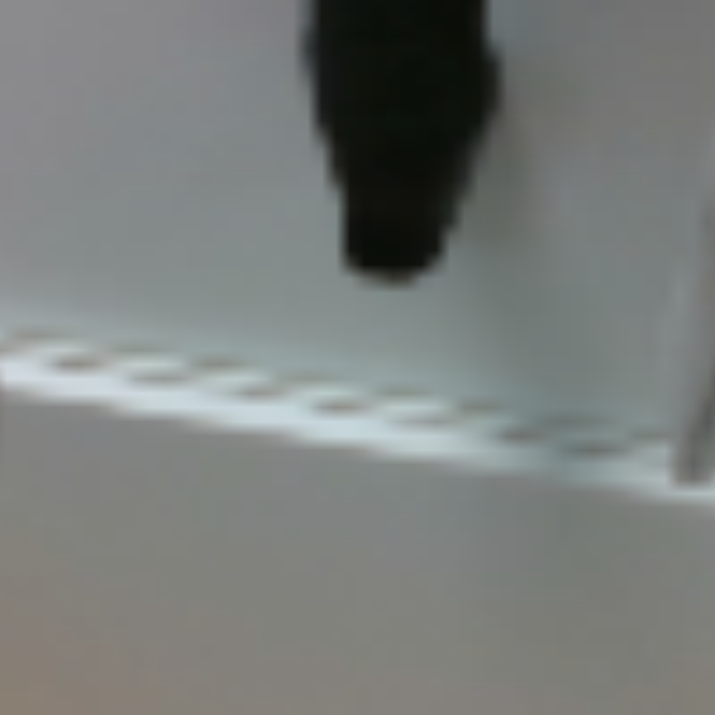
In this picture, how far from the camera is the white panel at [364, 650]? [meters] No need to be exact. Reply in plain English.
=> The white panel at [364, 650] is at a depth of 0.44 m.
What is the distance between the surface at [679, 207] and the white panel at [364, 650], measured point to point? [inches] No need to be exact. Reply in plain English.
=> Between the surface at [679, 207] and the white panel at [364, 650], the distance is 7 in.
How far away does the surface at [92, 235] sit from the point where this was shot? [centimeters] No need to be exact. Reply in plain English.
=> The surface at [92, 235] has a depth from the camera of 39 cm.
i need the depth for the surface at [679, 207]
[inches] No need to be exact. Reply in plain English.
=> Along the camera's viewing axis, the surface at [679, 207] is 13 in out.
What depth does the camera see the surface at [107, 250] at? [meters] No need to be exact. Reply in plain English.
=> The camera sees the surface at [107, 250] at a depth of 0.39 m.
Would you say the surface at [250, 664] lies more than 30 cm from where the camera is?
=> Yes
